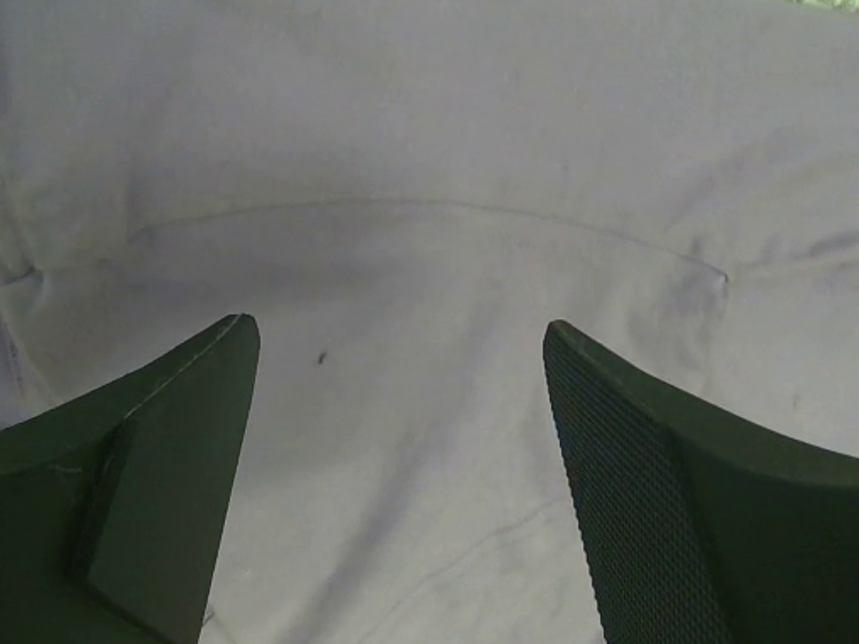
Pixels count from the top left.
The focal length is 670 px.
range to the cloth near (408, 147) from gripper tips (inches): 2.3
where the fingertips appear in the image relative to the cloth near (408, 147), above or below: below
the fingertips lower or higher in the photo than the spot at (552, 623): higher
